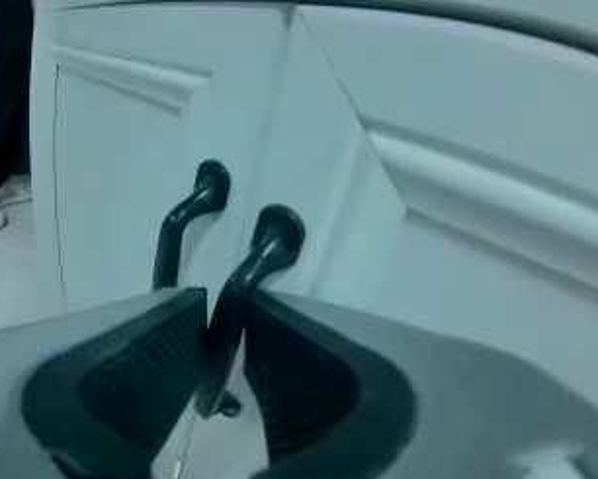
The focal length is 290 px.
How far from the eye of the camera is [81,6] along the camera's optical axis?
12.5 cm

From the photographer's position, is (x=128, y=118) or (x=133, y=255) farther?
(x=133, y=255)

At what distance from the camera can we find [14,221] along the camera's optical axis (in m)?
0.771

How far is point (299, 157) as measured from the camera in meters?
0.090

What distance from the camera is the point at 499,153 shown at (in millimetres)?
65

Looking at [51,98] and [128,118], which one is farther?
[51,98]

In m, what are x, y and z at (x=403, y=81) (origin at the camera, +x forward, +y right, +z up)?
(0.067, 0.028, 0.037)

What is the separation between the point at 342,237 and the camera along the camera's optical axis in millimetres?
93

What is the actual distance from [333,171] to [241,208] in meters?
0.050

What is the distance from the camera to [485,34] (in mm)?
54

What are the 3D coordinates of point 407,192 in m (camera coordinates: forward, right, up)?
(0.079, 0.029, 0.011)

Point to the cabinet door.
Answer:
[538,307]

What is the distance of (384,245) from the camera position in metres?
0.089

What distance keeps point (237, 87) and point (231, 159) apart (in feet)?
0.096

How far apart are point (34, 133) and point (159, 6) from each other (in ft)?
0.955

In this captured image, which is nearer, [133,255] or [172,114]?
[172,114]

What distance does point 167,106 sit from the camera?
11.6 centimetres

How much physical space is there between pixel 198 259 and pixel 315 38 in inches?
4.24
